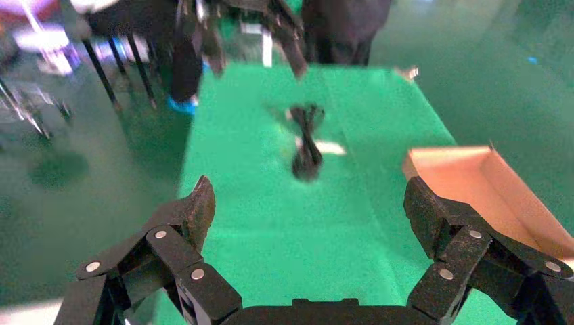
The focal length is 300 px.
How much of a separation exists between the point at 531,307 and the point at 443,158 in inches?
21.80

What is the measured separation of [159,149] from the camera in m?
1.676

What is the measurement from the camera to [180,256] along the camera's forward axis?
0.090 metres

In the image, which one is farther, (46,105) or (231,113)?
(46,105)

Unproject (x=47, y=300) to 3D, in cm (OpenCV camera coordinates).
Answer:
(-90.6, 50.6, 109.5)

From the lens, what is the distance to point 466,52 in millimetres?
2535

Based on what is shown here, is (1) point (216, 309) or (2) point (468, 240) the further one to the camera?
(2) point (468, 240)

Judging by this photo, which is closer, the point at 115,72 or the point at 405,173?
the point at 405,173

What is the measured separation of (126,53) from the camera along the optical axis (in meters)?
2.211

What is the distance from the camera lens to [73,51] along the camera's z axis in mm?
2330

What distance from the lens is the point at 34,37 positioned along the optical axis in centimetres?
228.5

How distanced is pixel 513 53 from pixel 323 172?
2.919m

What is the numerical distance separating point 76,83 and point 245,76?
73.20 inches

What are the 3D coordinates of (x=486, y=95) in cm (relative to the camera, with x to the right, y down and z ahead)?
(141.9, -50.3, 210.3)

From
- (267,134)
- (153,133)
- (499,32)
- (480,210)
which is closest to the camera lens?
(480,210)

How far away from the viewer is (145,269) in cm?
9.4

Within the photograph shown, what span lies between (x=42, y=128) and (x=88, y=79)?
21.44 inches

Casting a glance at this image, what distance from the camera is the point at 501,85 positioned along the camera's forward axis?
220.4 cm

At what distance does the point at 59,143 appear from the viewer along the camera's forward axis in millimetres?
1644

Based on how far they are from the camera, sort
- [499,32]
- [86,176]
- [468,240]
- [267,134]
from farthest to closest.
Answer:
[499,32], [86,176], [267,134], [468,240]

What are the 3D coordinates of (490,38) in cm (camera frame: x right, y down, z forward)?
(188.0, -118.4, 272.8)

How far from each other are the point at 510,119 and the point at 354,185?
6.374 feet

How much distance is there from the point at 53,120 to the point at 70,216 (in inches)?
30.66
